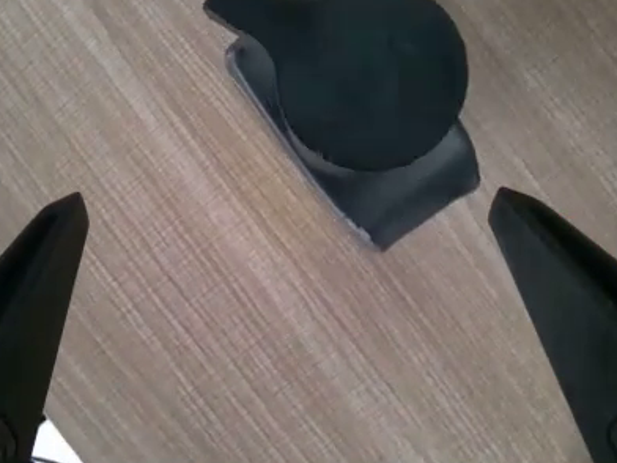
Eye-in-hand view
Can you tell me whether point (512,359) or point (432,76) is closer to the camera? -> point (432,76)
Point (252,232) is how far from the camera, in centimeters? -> about 21.1 centimetres
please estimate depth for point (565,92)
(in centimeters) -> about 20.9 centimetres
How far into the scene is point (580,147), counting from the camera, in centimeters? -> about 21.0 centimetres
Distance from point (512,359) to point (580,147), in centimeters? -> about 8.7 centimetres
